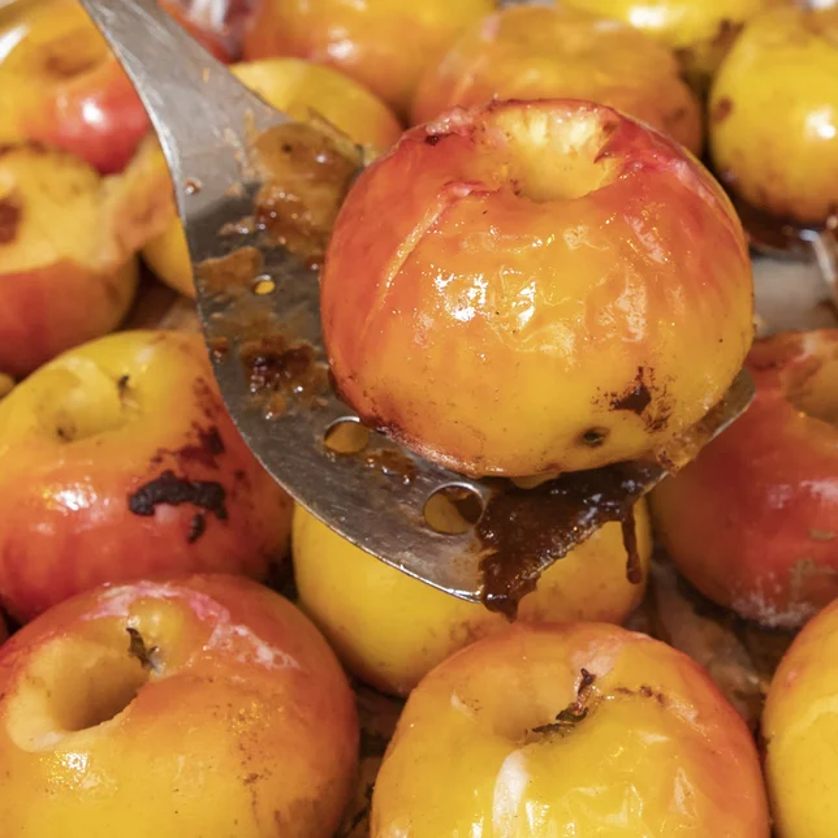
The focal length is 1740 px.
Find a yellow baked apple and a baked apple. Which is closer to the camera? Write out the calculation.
Yellow baked apple: at (440, 621), depth ≈ 34.3 cm
Baked apple: at (536, 288), depth ≈ 27.3 cm
Comparison: 27.3 < 34.3
Answer: baked apple
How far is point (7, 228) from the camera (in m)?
0.423
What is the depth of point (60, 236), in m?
0.429
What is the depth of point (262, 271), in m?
0.345
